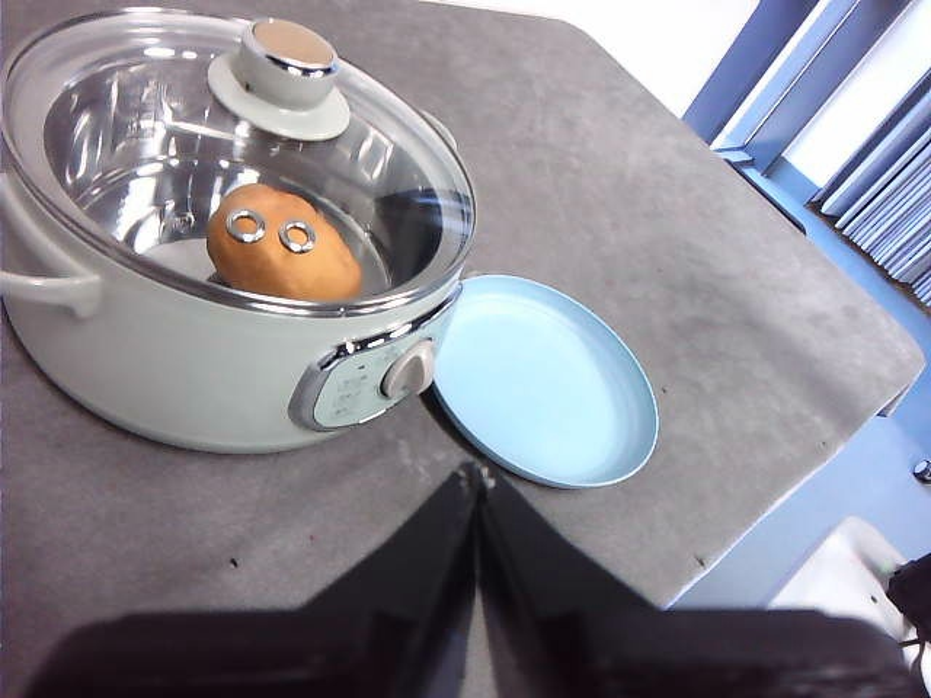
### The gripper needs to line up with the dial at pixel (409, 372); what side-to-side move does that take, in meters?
About 0.036 m left.

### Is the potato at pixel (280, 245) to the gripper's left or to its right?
Left.

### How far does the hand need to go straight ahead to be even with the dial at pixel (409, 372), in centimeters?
Close to 21.7 cm.

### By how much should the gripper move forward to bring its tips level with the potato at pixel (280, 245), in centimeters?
23.8 cm.

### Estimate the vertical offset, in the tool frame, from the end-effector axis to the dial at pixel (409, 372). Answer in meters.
It's 0.066 m down.

